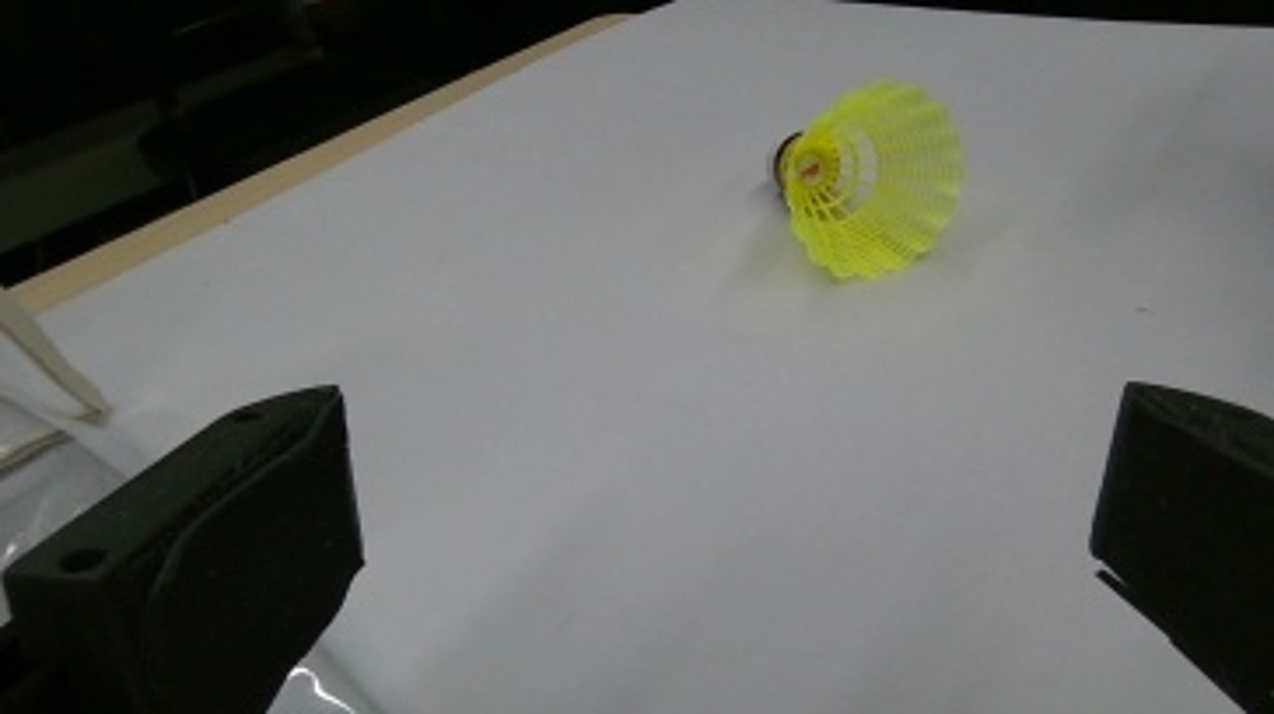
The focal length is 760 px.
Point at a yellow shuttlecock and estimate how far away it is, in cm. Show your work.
Pixel: (869, 180)
Edge pixels: (791, 222), (957, 139)
Apparent size = √((957 − 791)² + (222 − 139)²) = 186 px
Physical size ≈ 6.3 cm
Depth = focal length × physical size ÷ apparent size = 760 × 6.3 ÷ 186 = 25.7 cm
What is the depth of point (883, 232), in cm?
27.6
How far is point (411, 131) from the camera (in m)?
0.426
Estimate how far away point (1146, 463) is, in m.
0.080
